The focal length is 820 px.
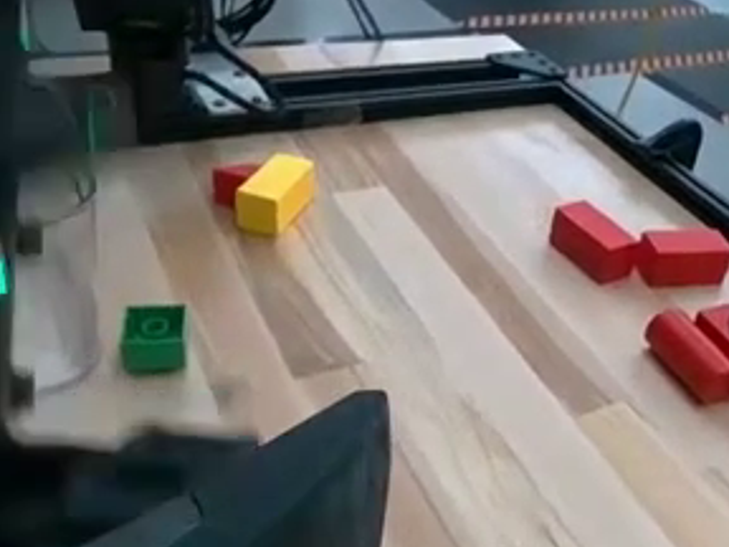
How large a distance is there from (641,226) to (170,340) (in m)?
0.364

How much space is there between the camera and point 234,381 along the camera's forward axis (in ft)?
1.546

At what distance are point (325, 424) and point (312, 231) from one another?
1.659 feet

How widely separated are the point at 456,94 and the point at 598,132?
13.9 cm

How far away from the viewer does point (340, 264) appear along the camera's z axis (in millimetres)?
566

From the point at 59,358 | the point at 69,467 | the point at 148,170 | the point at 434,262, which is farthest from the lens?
the point at 148,170

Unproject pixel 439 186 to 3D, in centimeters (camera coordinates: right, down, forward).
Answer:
(6.2, -7.0, 66.0)

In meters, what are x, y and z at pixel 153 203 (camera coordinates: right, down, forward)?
(-0.145, -0.049, 0.620)

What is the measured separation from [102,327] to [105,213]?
0.128m

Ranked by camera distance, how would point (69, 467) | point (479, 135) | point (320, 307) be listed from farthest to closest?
point (479, 135)
point (320, 307)
point (69, 467)

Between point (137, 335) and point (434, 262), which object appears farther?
point (434, 262)

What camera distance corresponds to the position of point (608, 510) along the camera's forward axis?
0.397 meters

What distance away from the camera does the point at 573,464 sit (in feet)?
1.381

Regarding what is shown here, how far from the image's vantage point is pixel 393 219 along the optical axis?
0.618 meters

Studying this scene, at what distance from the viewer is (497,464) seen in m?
0.421

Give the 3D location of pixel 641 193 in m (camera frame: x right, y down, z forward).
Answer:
(0.235, -0.068, 0.666)

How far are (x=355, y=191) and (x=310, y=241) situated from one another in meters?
0.079

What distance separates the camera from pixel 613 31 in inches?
148.44

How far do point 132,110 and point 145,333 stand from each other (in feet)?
0.894

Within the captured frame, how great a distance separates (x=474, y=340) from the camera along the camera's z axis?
504 mm

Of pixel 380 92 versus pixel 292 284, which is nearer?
pixel 292 284

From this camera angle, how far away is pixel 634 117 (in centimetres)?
298.3
